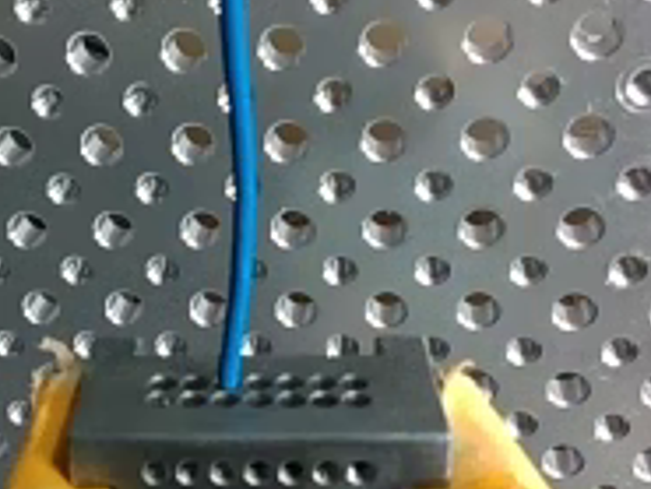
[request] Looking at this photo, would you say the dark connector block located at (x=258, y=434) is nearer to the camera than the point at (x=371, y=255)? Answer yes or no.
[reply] Yes.
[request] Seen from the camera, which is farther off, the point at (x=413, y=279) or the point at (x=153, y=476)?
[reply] point at (x=413, y=279)
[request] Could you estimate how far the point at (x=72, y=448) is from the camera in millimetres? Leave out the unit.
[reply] 114
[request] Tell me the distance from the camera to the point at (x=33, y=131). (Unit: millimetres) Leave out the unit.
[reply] 223
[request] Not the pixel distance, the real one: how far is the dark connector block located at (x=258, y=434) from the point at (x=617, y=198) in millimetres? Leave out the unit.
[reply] 132
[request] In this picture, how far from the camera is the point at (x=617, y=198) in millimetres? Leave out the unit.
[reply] 222
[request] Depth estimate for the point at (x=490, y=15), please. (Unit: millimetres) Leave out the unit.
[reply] 208
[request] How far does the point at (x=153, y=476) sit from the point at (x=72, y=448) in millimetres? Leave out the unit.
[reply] 9
